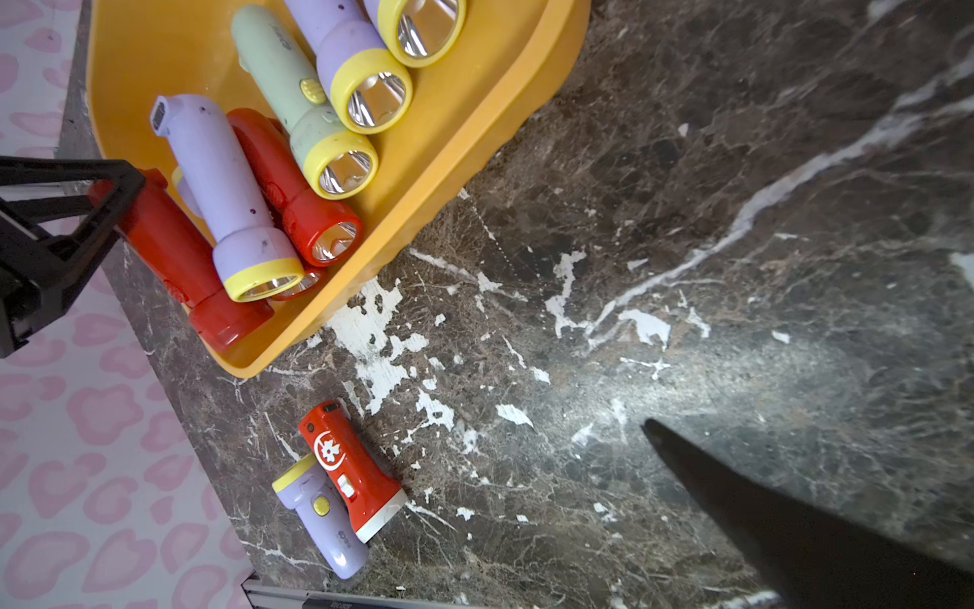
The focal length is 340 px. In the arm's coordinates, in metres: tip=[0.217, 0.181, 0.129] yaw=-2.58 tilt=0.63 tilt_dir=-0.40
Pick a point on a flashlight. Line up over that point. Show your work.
Flashlight: at (255, 259)
Spot straight below the gripper: (562, 404)
Error right in the image: about -0.157 m
Error up in the image: about 0.077 m
Image right, in the arm's axes = (cos(yaw), sin(yaw)) = (cos(-2.58), sin(-2.58)) = (-0.846, -0.533)
Image up, in the arm's axes = (-sin(yaw), cos(yaw)) = (0.533, -0.846)
Move = error right * image right + error up * image up = -0.157 * (-0.846, -0.533) + 0.077 * (0.533, -0.846) = (0.174, 0.019) m
New position = tip + move = (0.217, 0.181) + (0.174, 0.019) = (0.391, 0.200) m
Length of the move = sqrt(0.174^2 + 0.019^2) = 0.175 m
Lined up before moving (within 0.02 m)? 0.175 >= 0.02, so no
